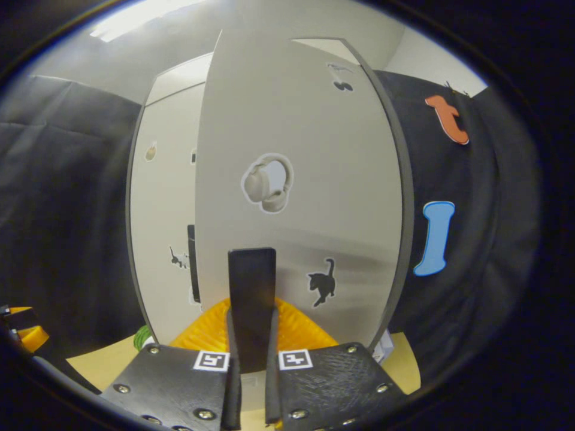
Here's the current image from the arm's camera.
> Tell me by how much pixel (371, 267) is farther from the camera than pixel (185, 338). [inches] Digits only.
4.0
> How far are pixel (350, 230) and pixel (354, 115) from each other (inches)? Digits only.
5.6
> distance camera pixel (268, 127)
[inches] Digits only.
6.8
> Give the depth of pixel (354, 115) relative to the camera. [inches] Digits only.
7.0
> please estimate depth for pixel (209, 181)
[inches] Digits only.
6.6
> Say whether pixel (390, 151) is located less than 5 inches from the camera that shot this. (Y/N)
N
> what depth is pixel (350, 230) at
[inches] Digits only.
6.9
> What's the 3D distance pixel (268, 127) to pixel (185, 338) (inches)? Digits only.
8.2
